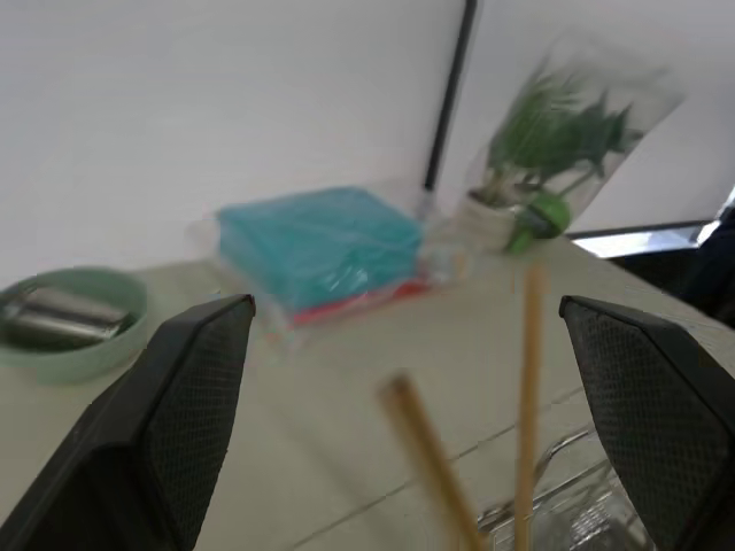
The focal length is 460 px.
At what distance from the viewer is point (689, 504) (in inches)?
2.51

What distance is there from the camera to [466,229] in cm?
75.4

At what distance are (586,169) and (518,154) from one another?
0.412 ft

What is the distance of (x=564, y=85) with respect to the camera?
25.63 inches

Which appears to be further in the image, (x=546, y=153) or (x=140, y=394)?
(x=546, y=153)

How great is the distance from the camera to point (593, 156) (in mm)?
709

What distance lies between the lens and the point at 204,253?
60.2 centimetres

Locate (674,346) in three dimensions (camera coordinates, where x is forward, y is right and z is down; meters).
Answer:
(0.072, 0.049, 0.011)

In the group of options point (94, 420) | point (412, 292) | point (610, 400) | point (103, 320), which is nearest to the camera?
point (94, 420)

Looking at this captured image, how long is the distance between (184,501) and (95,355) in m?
0.392

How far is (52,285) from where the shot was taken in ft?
1.479

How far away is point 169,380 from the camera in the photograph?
0.065 meters

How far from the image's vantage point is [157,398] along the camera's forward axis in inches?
2.43

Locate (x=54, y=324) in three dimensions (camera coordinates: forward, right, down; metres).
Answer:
(0.424, -0.295, 0.045)

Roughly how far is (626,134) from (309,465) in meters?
0.670

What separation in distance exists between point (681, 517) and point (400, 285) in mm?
522

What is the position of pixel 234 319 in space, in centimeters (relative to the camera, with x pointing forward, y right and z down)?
(9.2, -2.7, 0.9)

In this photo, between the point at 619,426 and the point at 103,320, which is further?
the point at 103,320

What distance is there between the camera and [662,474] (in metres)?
0.070

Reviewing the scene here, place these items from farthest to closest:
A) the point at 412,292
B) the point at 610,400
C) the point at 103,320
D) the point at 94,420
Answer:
1. the point at 412,292
2. the point at 103,320
3. the point at 610,400
4. the point at 94,420

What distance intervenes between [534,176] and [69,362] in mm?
663

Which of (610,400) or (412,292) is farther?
(412,292)

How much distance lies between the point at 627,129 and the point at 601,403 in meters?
0.747
